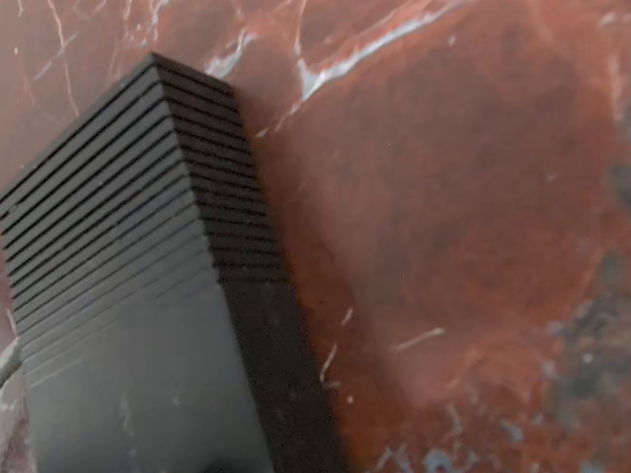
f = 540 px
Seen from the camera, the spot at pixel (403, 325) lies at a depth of 0.11 m.
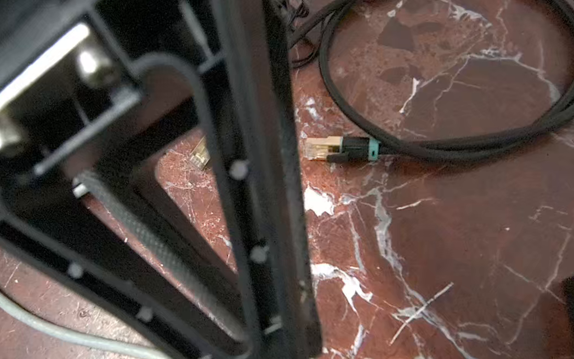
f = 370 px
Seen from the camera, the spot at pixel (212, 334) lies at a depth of 0.07 m.
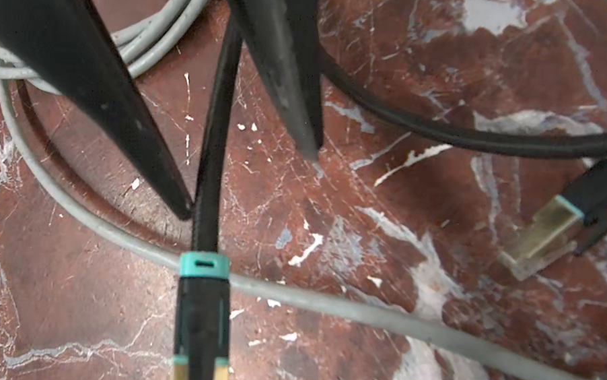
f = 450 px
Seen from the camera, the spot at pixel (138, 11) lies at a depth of 0.23 m.
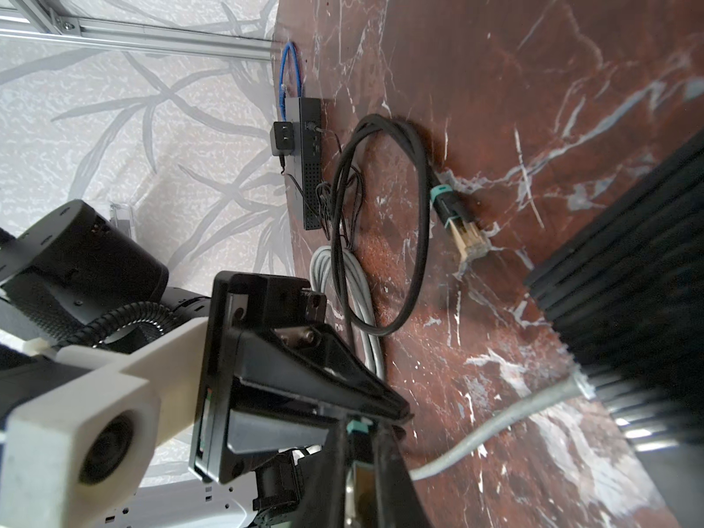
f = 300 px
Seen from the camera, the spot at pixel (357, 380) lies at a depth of 0.15 m.
